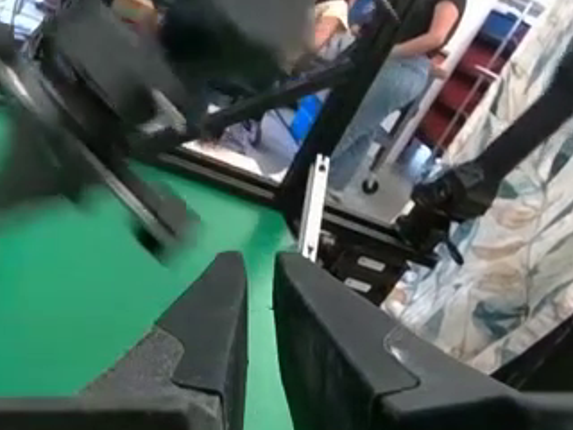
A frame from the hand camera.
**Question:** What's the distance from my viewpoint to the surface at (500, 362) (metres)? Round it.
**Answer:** About 2.07 m.

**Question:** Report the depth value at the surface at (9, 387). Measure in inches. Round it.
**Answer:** About 14 in.

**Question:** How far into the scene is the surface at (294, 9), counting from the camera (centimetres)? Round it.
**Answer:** About 31 cm.

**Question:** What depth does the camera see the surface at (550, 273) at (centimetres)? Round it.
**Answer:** About 207 cm.

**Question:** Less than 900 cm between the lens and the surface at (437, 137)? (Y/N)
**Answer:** Y.

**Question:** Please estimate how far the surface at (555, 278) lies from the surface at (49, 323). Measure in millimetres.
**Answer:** About 1925 mm.

